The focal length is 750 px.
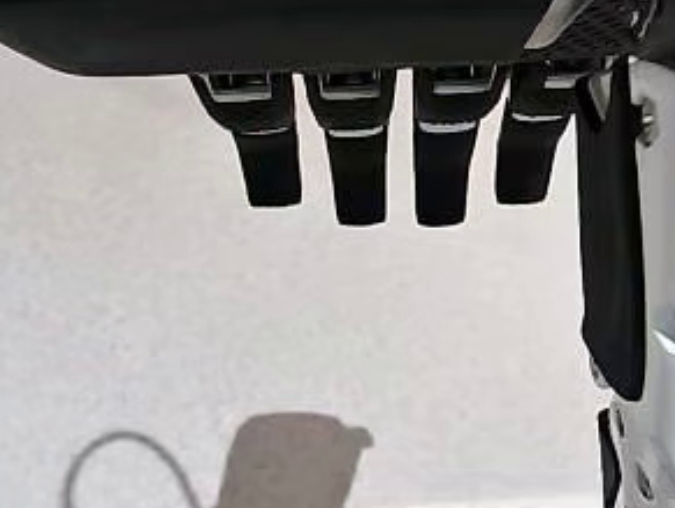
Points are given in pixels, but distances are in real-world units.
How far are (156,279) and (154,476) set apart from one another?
0.497ft

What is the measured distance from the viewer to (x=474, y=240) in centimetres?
65.8

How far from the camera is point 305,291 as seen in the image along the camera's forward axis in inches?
23.81

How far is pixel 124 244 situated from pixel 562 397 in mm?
368

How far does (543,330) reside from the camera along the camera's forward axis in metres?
0.623

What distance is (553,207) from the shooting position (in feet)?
2.271

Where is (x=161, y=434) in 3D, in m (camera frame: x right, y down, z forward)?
(-0.120, 0.125, 0.526)

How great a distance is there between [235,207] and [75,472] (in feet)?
0.785

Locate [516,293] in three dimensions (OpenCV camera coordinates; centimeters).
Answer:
(15.5, 3.4, 63.7)

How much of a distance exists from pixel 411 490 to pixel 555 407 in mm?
141

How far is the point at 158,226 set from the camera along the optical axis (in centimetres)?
61.1

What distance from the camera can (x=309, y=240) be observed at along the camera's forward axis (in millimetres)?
630

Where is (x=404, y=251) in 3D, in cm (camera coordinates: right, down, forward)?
(5.9, -0.2, 64.1)

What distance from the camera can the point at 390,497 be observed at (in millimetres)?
528

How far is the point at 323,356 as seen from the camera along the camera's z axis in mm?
578

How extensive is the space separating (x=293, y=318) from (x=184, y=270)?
0.304ft

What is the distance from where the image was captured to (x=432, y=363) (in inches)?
23.23

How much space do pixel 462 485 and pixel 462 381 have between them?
82mm
